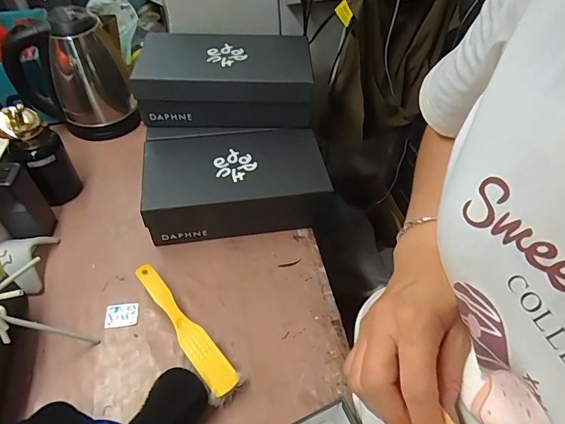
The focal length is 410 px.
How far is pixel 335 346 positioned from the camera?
0.574 meters

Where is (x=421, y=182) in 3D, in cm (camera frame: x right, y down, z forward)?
(12.7, -2.7, 37.2)

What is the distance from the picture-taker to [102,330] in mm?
575

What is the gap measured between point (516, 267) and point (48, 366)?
0.580m

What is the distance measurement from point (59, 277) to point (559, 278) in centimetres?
64.1

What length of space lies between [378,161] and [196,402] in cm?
88.9

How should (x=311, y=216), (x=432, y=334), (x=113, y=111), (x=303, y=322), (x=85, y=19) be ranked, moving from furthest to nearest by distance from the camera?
(x=311, y=216) → (x=113, y=111) → (x=85, y=19) → (x=303, y=322) → (x=432, y=334)

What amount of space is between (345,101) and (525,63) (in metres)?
0.682

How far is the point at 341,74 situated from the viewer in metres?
0.841

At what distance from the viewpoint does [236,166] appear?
669 mm

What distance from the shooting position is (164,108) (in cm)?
68.8

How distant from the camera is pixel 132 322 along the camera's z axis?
58.9 centimetres

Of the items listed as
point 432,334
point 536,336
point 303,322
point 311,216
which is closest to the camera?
point 536,336

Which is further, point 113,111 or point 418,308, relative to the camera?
point 113,111

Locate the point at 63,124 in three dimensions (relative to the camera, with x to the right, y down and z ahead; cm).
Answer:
(-44.3, -17.6, 82.1)

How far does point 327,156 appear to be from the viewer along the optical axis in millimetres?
1025

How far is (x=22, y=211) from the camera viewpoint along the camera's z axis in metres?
0.616

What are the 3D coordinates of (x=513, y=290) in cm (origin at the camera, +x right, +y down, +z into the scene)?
(12.0, 4.0, 21.0)

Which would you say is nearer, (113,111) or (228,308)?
(228,308)

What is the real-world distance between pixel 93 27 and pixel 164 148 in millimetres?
254

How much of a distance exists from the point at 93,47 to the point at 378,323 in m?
0.727

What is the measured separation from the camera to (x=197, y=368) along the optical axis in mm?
523

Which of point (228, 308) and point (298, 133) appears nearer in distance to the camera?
point (228, 308)
